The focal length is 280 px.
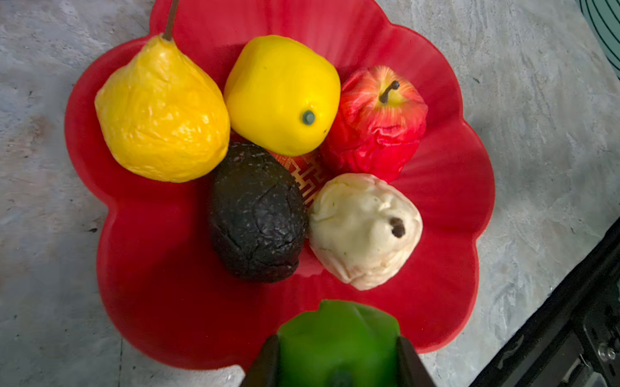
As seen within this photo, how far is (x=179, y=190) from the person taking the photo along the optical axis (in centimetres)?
16.6

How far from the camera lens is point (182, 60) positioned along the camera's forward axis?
12.4 cm

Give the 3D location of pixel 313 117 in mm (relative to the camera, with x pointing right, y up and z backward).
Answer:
(2, 35, -139)

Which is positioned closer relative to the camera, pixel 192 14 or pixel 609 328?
pixel 192 14

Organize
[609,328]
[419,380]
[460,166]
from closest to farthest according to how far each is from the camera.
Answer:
[419,380] < [460,166] < [609,328]

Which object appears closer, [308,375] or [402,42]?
[308,375]

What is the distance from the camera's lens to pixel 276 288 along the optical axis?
182 millimetres

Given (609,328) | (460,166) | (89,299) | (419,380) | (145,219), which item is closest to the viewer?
(419,380)

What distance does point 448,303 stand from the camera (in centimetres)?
17.5

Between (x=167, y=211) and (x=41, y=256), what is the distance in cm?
7.3

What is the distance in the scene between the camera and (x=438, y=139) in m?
0.215

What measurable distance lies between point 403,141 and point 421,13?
0.212m

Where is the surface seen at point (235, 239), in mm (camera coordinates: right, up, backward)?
(-36, -21, -142)

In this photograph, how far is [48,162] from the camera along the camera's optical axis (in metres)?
0.175

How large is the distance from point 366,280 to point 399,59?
0.164 m

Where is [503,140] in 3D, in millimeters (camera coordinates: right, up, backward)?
(212, 54, -287)

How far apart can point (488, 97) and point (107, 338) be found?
37.8cm

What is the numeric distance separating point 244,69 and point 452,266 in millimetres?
174

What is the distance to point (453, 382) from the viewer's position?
21.2 centimetres

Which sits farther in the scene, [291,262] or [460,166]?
[460,166]

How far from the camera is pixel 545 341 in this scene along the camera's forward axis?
0.801 feet

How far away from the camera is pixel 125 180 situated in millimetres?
143

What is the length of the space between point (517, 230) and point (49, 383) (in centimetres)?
36.2
